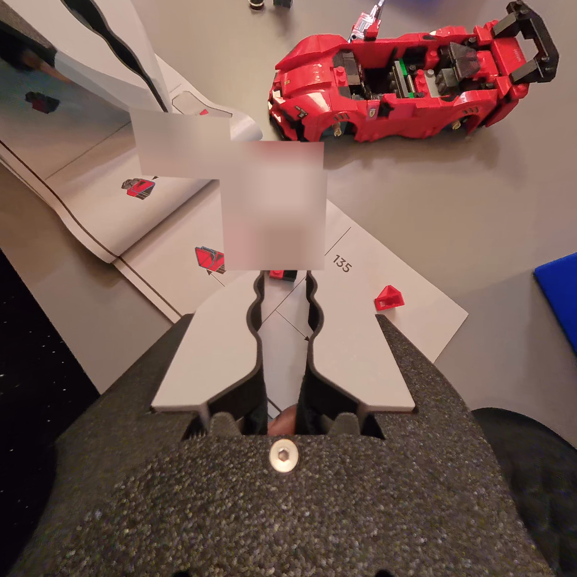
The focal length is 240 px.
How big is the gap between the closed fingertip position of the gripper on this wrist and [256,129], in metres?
0.099

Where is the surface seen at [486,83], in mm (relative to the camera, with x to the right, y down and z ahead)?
(132, -137, 162)

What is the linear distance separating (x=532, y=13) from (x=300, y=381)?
0.278 metres

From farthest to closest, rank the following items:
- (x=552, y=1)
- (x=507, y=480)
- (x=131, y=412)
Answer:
1. (x=552, y=1)
2. (x=507, y=480)
3. (x=131, y=412)

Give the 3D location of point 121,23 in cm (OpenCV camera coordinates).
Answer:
(-9.4, -15.0, 13.7)

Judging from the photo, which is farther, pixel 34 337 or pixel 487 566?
pixel 34 337

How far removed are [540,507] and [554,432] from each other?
0.159 ft

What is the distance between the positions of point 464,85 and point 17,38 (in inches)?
10.15

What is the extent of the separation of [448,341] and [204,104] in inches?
9.13

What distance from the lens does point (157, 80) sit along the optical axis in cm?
15.3

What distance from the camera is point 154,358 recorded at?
0.075 m

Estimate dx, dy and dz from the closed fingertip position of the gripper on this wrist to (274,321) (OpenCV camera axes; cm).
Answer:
(-0.7, 2.9, 0.3)

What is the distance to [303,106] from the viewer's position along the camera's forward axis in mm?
155

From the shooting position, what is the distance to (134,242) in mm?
146

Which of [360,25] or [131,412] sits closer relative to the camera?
[131,412]

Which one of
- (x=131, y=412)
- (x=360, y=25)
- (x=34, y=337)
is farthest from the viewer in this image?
(x=360, y=25)

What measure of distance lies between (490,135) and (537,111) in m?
0.052

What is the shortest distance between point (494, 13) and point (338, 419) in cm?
36.7

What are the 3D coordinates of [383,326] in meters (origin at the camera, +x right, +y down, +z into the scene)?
(0.035, 0.014, 0.089)

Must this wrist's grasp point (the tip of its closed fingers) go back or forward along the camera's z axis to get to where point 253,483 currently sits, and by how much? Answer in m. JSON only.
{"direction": "back", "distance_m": 0.098}

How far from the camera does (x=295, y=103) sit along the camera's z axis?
0.156 m

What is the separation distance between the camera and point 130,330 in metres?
0.142

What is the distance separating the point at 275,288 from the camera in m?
0.152

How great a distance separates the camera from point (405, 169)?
0.178m

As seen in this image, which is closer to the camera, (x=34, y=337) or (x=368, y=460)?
(x=368, y=460)

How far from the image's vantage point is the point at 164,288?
14.7cm

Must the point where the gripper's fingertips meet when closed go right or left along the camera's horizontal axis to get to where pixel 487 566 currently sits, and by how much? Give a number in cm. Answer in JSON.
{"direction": "right", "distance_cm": 3.3}
